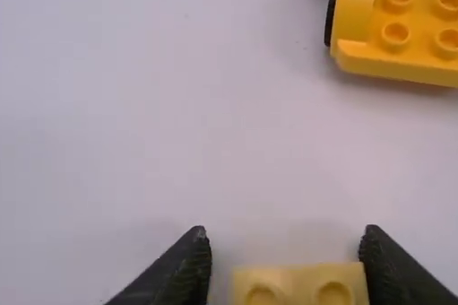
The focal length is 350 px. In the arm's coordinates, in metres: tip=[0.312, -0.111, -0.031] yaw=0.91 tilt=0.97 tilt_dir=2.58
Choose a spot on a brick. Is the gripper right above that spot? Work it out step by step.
Brick: pixel (301, 298)
Going straight down, the gripper lands at: (288, 250)
Offset right in the image ≈ 0.005 m
Offset up in the image ≈ -0.014 m
Image right, in the arm's axes = (cos(yaw), sin(yaw)) = (cos(0.91), sin(0.91)) = (0.614, 0.790)
Image up, in the arm's axes = (-sin(yaw), cos(yaw)) = (-0.790, 0.614)
Move = offset right · image right + offset up · image up = 0.005 · (0.614, 0.790) + (-0.014) · (-0.790, 0.614) = (0.014, -0.005) m
New position = tip + move = (0.312, -0.111) + (0.014, -0.005) = (0.326, -0.116) m
Distance to move = √(0.014² + (-0.005)²) = 0.015 m
Lined up (within 0.02 m)? 0.015 < 0.02, so yes
